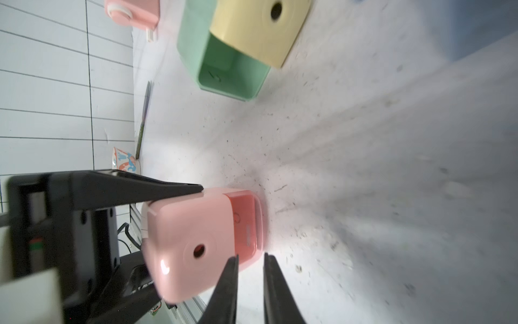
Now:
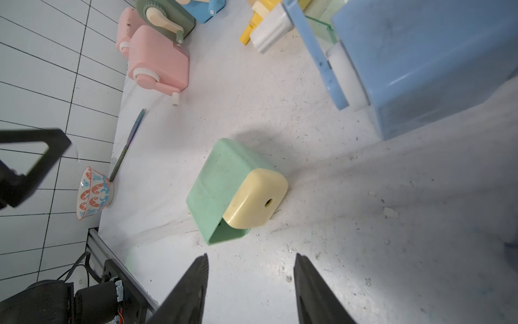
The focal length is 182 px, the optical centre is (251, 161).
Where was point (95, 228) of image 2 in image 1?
hidden
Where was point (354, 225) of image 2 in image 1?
[390, 208]
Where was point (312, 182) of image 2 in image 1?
[325, 147]
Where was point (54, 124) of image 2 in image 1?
[80, 110]
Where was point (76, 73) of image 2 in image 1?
[88, 54]
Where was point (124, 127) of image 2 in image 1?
[139, 103]
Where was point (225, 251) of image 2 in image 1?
hidden
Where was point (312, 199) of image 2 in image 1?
[326, 172]
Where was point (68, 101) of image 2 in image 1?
[87, 85]
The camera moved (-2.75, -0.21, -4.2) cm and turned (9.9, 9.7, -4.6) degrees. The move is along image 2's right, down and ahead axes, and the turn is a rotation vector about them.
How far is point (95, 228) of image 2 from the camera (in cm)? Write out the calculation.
Match in image 1: hidden, so can't triangulate
Depth by eye ≈ 54.7 cm
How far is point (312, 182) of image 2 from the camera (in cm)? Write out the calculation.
Match in image 1: (325, 147)
Lens distortion: small
With the camera's turn undone = (325, 147) rotated by (-9.9, -9.7, 4.6) degrees = (291, 183)
Shift in x = 291 - 312 = -21 px
Pixels from centre = 291 - 251 = 40 px
Depth = (focal length · move right - pixels from centre · move ahead) / shift = (182 · (-2.75) - 40 · (-4.2)) / (-21) = (-500.5 - (-168)) / (-21) = -332.5 / (-21) = 15.8 cm
